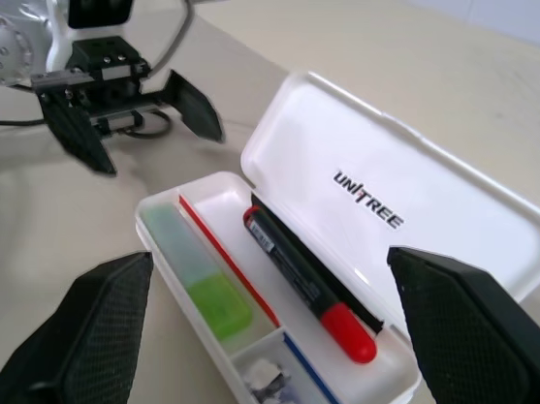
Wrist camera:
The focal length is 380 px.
The true length of the marker at 333,314, not its pixel size, is 0.127 metres.
A grasp on the marker at 333,314 requires a jaw opening of about 0.016 metres.
In camera coordinates, the marker at 333,314 has a depth of 0.216 metres.
